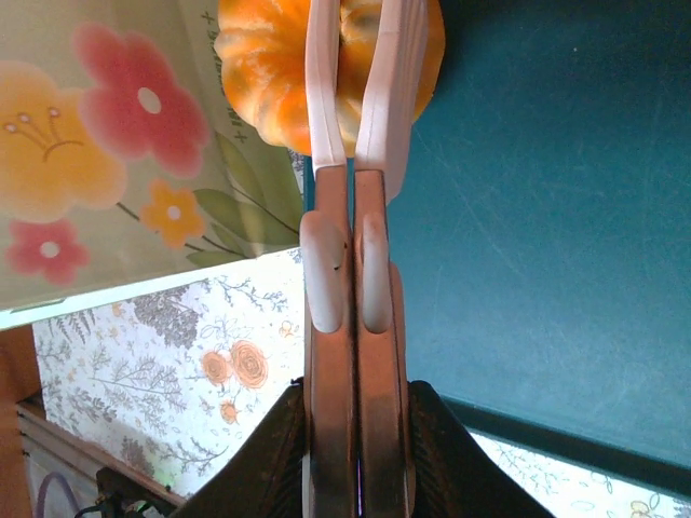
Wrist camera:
Query: Determine whether pixel [116, 85] is positioned farther from the camera than pixel [55, 261]. Answer yes or no.
Result: yes
Query: From where the camera is, is the glossy orange ridged toy bun @ [259, 64] the more distant one compared to pixel [32, 469]? Answer yes or no.
Result: no
Query: distance from camera to pixel [611, 276] (centimetres)?
Result: 18.0 cm
Query: Which one is less deep in the scene, pixel [71, 368] or pixel [176, 413]?
Result: pixel [176, 413]
